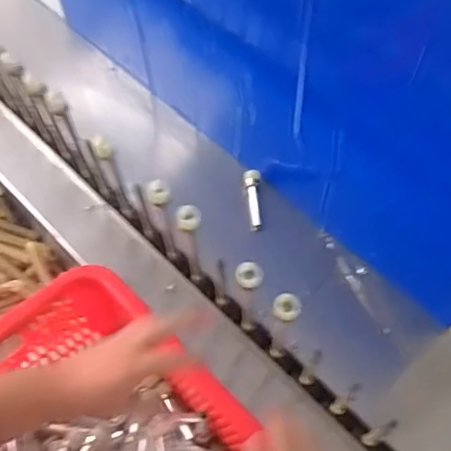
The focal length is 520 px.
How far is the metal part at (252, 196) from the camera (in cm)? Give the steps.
Opposite edges: (252, 169), (252, 230)
Physical size ≈ 9.8 cm
Apparent size = 230 - 169 = 61 px
Distance = focal length × physical size / apparent size = 520 × 9.8 / 61 = 83.5 cm
